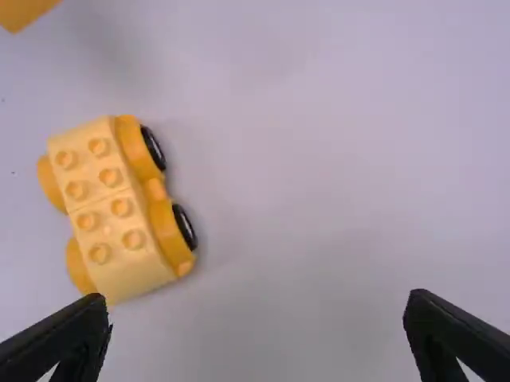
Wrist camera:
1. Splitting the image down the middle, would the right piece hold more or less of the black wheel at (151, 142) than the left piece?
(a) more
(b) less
(b) less
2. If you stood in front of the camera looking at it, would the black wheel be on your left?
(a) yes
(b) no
(b) no
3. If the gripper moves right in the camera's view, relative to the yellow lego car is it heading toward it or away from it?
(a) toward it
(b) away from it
(b) away from it
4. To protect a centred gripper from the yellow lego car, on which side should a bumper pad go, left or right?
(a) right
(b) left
(b) left
